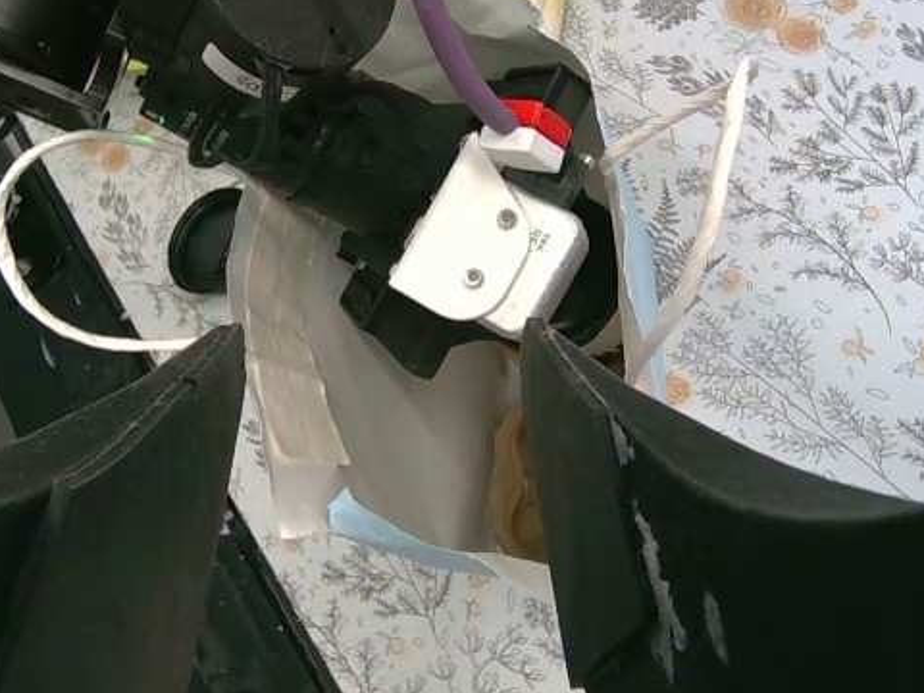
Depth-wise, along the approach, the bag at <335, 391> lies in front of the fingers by 73 millimeters.
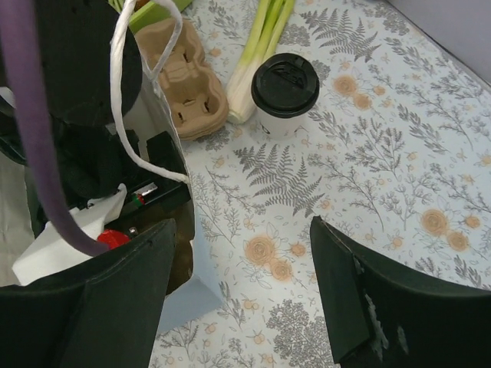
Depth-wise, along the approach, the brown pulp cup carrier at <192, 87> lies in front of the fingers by 343 millimeters.
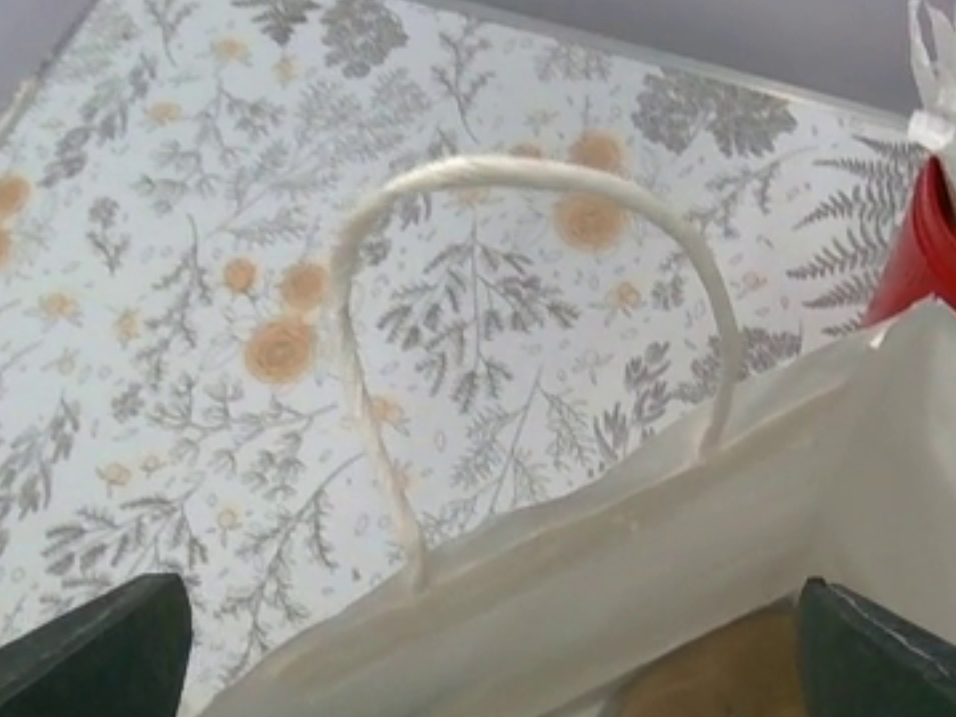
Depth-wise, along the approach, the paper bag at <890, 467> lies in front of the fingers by 108 millimeters.
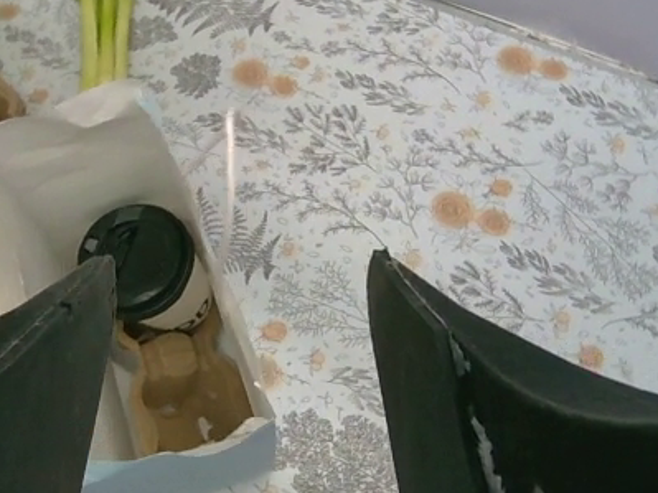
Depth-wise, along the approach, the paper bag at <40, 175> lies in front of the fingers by 207 millimeters.
